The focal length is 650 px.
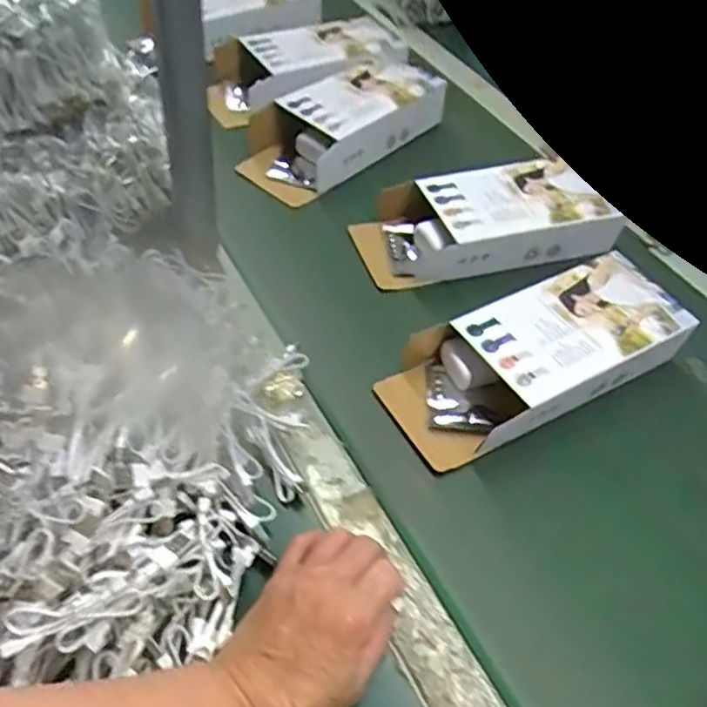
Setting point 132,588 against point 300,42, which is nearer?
point 132,588

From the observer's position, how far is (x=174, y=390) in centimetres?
43.4

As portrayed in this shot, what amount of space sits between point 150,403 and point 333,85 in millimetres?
466

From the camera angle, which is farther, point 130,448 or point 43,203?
point 43,203

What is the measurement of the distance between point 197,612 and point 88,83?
0.44m

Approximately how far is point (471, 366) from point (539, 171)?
250 mm

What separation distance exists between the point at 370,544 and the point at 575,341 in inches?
8.90

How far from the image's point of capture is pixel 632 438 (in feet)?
1.66

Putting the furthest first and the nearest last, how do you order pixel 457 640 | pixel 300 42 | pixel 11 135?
pixel 300 42
pixel 11 135
pixel 457 640

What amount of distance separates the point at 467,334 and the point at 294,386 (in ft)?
0.46

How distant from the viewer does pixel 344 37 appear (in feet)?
2.65

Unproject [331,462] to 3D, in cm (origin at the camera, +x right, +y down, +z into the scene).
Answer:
(-1.6, 8.0, 47.4)

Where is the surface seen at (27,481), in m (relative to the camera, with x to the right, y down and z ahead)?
(-0.174, 0.068, 0.347)

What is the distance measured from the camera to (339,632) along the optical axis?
0.35 metres

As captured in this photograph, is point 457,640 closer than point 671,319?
Yes

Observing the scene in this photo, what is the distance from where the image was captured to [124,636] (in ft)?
1.19

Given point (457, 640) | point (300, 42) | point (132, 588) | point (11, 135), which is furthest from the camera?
point (300, 42)

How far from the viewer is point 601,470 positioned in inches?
19.30

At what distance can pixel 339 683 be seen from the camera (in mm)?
340

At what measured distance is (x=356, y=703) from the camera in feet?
1.18

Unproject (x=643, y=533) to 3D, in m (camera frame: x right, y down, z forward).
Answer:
(0.209, 0.130, 0.468)

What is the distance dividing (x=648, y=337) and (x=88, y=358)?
411mm

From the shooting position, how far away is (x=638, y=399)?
0.53 metres
